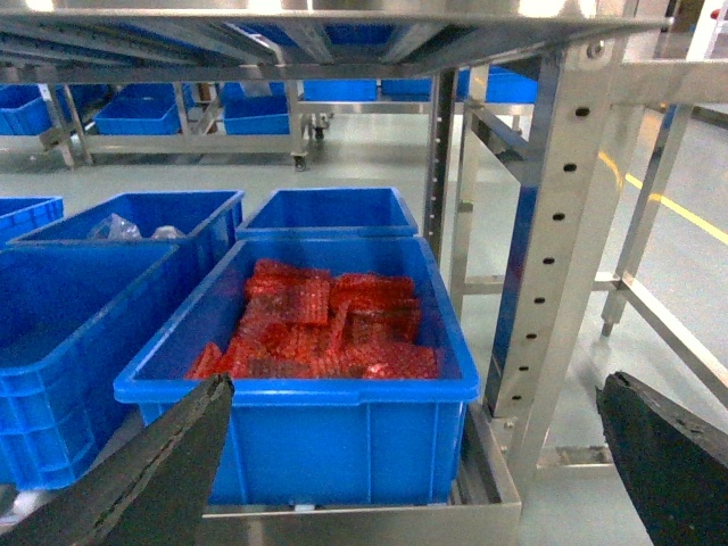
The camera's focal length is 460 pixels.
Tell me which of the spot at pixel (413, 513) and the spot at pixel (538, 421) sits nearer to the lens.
The spot at pixel (413, 513).
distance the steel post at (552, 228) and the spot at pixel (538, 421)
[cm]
32.8 cm.
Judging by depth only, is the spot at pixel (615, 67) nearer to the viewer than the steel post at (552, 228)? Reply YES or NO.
YES.
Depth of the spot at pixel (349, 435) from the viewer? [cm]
45.5 cm.
